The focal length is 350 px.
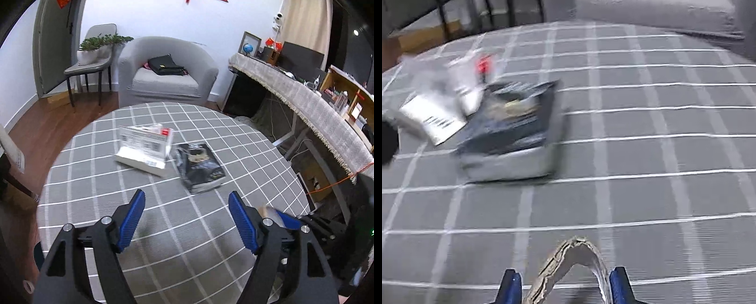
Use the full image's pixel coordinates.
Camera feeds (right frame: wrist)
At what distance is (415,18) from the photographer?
237.2cm

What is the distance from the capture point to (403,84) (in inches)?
12.28

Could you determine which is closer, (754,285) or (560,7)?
(754,285)

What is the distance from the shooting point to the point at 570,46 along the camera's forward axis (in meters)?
0.33

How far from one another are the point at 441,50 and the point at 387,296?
290 mm

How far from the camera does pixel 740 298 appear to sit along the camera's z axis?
0.422ft

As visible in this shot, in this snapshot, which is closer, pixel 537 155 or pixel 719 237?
pixel 719 237

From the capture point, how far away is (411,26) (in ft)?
7.37

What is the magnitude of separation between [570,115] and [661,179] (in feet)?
0.27

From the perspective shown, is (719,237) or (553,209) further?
(553,209)

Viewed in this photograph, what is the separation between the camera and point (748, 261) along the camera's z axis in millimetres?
142

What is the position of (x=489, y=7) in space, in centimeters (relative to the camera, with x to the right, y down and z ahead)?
(-40.8, -76.2, 167.5)

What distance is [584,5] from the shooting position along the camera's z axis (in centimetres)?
99.3

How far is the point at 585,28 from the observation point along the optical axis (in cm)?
36.1

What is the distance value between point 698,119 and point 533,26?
0.23 meters

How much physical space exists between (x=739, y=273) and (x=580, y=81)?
0.19 metres

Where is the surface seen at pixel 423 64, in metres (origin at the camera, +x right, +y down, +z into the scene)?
(-0.108, -0.068, 0.240)
